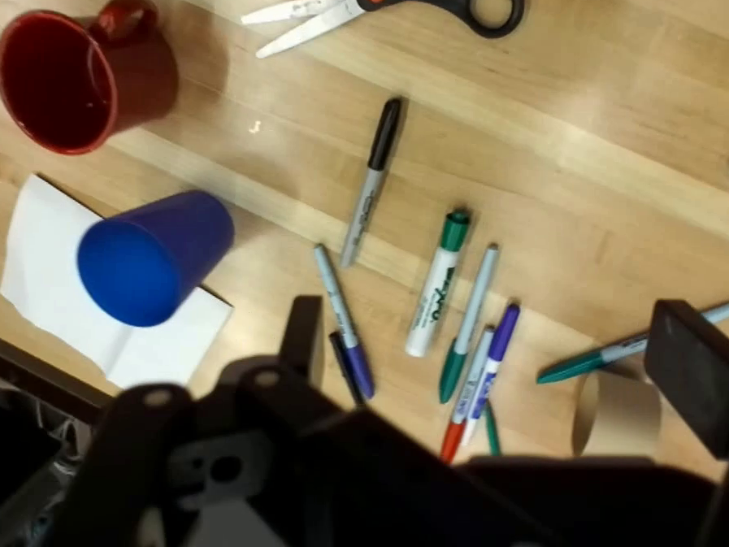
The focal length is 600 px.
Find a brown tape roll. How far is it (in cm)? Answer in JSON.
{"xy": [618, 401], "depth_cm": 39.7}
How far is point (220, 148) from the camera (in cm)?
45.7
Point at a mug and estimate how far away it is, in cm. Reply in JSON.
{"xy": [88, 76], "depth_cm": 44.6}
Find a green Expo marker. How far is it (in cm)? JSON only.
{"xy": [456, 223], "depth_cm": 41.2}
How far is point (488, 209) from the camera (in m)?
0.421
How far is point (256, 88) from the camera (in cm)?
43.2
